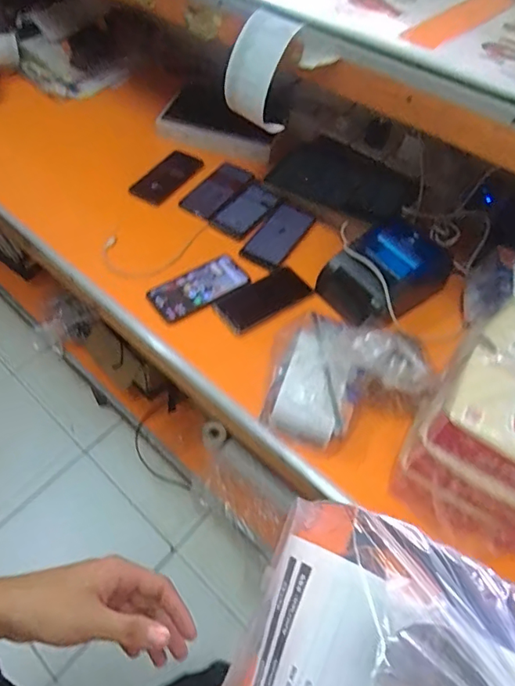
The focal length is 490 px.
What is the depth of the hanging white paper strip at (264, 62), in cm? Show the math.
Edge pixels: (270, 12), (250, 123)
True span ≈ 16.5 cm
Apparent span = √((270 - 250)² + (123 - 12)²) = 113 px
Distance = focal length · true span / apparent span = 490 · 16.5 / 113 = 71.5 cm
